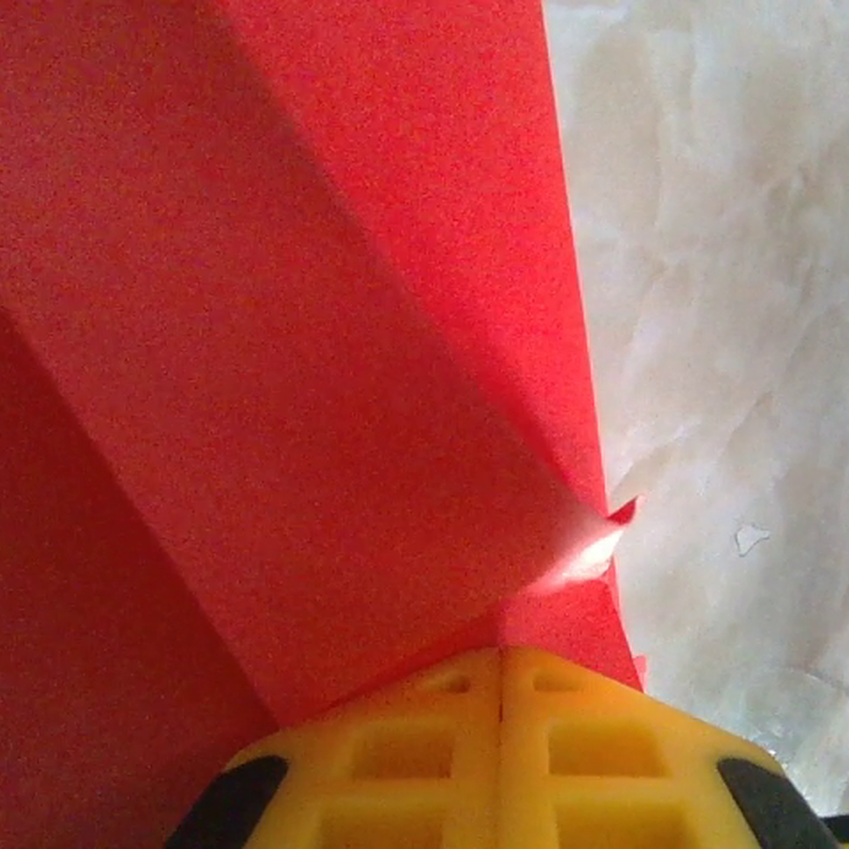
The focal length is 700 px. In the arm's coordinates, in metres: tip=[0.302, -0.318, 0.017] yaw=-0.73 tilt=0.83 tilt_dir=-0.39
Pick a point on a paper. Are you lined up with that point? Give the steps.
Paper: pixel (294, 354)
Where the gripper would land if lowered straight down: (500, 684)
Offset right in the image ≈ -0.030 m
Offset up in the image ≈ 0.047 m
Image right, in the arm's axes = (cos(yaw), sin(yaw)) = (cos(-0.73), sin(-0.73)) = (0.745, -0.667)
Image up, in the arm's axes = (-sin(yaw), cos(yaw)) = (0.667, 0.745)
Move = offset right × image right + offset up × image up = -0.030 × (0.745, -0.667) + 0.047 × (0.667, 0.745) = (0.009, 0.055) m
New position = tip + move = (0.302, -0.318) + (0.009, 0.055) = (0.311, -0.263) m
Distance to move = √(0.009² + 0.055²) = 0.056 m
Lined up (within 0.02 m)? 0.056 ≥ 0.02, so no
